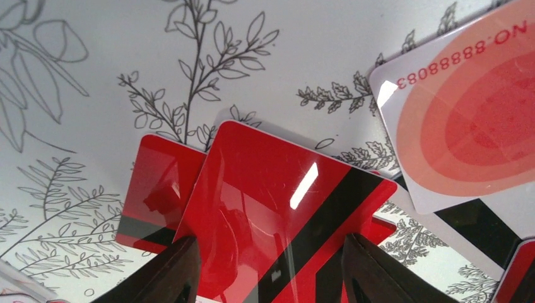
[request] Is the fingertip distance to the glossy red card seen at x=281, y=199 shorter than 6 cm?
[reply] yes
